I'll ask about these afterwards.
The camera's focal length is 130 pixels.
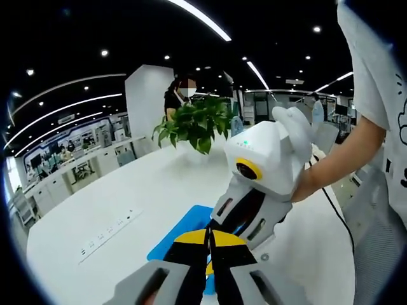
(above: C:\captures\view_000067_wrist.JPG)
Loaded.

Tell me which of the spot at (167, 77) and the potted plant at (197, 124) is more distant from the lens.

the spot at (167, 77)

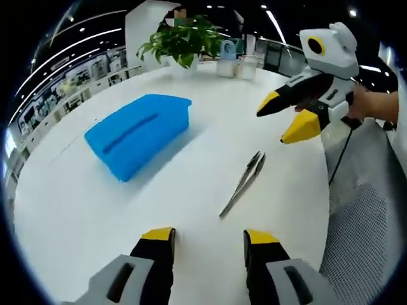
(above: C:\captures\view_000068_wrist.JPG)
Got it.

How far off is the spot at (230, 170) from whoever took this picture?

7.2 inches

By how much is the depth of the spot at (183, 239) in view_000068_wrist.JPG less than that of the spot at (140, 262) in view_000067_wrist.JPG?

3.1 inches

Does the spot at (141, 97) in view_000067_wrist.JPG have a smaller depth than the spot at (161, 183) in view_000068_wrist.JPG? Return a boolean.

false

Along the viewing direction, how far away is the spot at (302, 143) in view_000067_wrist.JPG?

3.6 inches

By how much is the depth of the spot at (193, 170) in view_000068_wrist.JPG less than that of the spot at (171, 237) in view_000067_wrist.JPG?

1.8 inches

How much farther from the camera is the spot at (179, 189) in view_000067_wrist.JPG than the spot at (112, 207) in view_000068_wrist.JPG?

13.3 inches

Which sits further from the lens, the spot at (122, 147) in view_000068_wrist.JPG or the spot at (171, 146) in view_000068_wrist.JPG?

the spot at (171, 146) in view_000068_wrist.JPG

